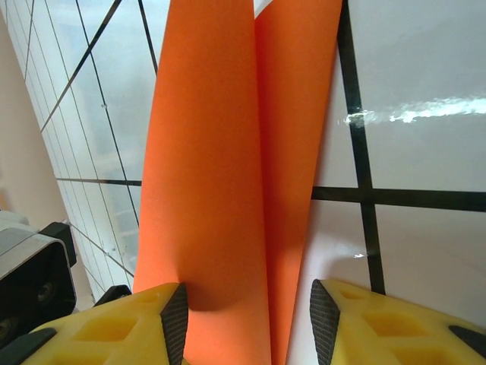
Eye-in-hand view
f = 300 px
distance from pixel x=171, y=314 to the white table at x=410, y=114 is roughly eight centimetres
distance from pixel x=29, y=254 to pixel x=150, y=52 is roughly ten centimetres
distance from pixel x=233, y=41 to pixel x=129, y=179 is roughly seventeen centimetres
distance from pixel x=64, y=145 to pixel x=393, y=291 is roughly forty-six centimetres
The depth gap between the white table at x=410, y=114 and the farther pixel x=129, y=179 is sixteen centimetres.
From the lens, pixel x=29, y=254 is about eleven centimetres away.
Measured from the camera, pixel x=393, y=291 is eight centimetres away.
